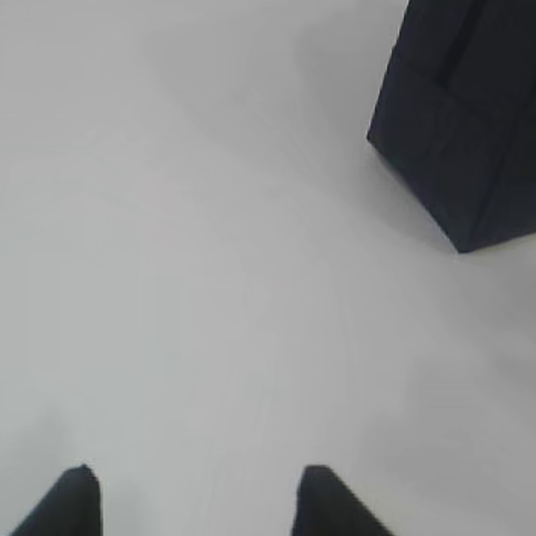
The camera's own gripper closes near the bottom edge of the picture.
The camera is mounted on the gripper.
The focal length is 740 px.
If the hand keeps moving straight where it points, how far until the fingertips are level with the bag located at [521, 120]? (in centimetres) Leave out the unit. 22.9
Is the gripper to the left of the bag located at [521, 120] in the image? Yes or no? Yes
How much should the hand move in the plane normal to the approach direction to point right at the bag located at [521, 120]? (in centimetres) right 13.8 / up 4.2
